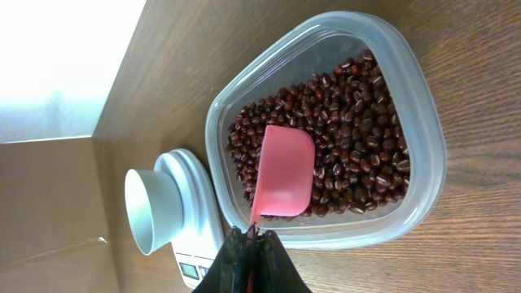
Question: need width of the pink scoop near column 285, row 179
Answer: 2.4 cm

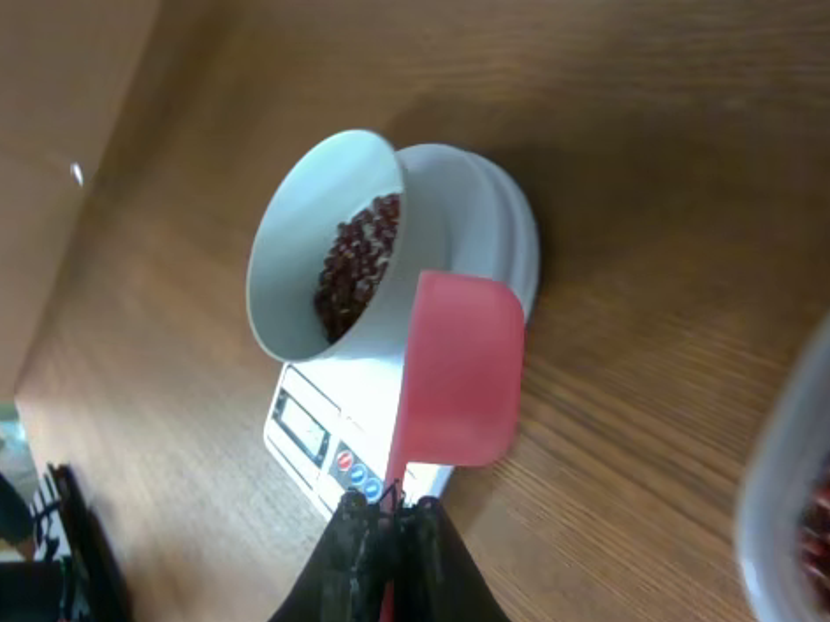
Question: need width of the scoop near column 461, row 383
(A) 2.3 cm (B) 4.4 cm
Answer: A

